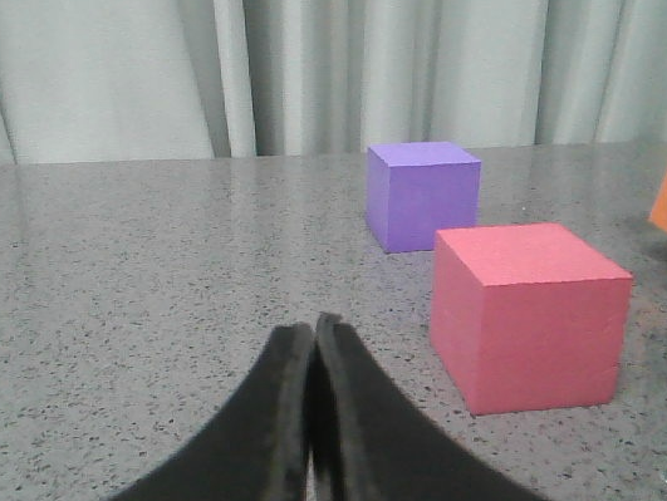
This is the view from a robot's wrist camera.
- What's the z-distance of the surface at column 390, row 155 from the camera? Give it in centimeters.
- Close to 41.1 cm.
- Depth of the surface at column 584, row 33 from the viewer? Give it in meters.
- 0.648 m or so.
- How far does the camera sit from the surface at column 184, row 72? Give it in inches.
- About 23.9 in.
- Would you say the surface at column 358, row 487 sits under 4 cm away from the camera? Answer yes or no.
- No.
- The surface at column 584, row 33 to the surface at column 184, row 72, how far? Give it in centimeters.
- The distance is about 41.7 cm.
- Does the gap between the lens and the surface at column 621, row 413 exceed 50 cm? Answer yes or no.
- No.
